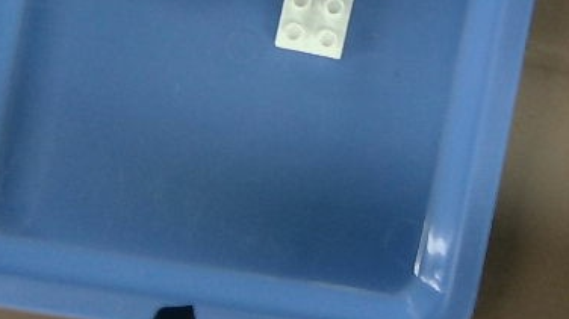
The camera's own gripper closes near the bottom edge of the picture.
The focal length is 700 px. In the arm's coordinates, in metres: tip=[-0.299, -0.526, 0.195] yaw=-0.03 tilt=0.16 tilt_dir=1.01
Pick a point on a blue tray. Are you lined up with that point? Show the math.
Blue tray: at (124, 156)
Spot straight below the gripper: (355, 183)
Offset right in the picture ≈ -0.116 m
Offset up in the picture ≈ 0.018 m
Picture right, in the arm's axes = (cos(yaw), sin(yaw)) = (cos(-0.03), sin(-0.03)) = (1.000, -0.030)
Picture up, in the arm's axes = (-sin(yaw), cos(yaw)) = (0.030, 1.000)
Move = offset right * picture right + offset up * picture up = -0.116 * (1.000, -0.030) + 0.018 * (0.030, 1.000) = (-0.115, 0.021) m
New position = tip + move = (-0.299, -0.526) + (-0.115, 0.021) = (-0.414, -0.505) m
Length of the move = sqrt((-0.115)^2 + 0.021^2) = 0.117 m
Lined up (within 0.02 m)? 0.117 >= 0.02, so no
